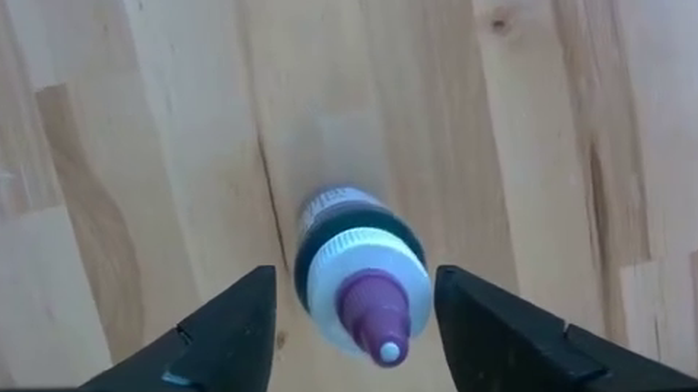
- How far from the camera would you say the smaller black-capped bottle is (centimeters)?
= not in the image
